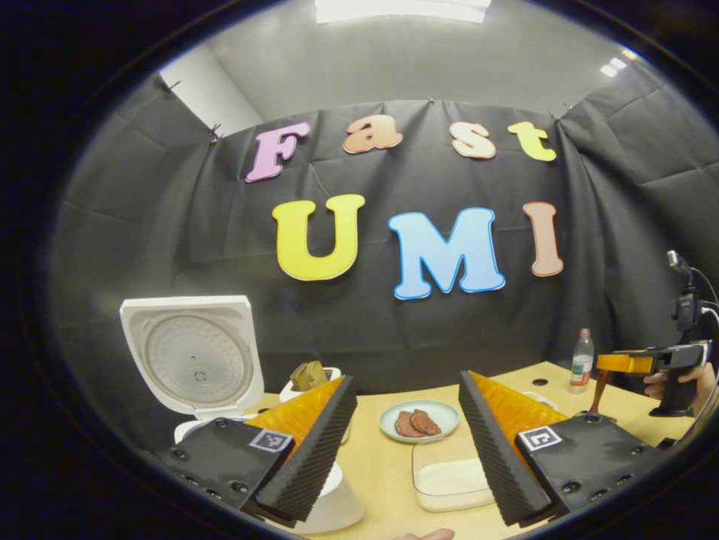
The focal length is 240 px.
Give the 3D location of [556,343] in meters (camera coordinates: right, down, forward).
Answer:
(0.713, 0.315, 0.619)

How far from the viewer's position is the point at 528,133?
711 mm

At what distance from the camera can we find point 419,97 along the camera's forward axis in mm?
1786

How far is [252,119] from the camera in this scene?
6.385 feet

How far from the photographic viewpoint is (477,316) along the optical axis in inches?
29.48

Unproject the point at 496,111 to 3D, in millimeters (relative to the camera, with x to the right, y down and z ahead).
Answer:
(637, -947, 818)

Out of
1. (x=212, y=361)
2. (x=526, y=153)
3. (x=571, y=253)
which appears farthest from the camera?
(x=526, y=153)

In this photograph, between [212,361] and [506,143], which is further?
[506,143]

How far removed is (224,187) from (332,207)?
586 millimetres

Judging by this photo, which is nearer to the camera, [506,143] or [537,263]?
[537,263]

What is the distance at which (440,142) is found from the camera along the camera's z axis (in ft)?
2.762

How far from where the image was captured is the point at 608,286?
47.0 cm

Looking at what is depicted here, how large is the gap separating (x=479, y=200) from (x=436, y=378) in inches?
30.57

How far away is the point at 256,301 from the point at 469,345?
31.67 inches

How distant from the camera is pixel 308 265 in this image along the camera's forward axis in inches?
33.06

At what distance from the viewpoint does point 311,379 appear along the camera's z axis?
0.535m

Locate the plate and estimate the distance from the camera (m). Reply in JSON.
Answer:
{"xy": [440, 416], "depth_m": 0.529}

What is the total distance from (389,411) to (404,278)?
0.491m
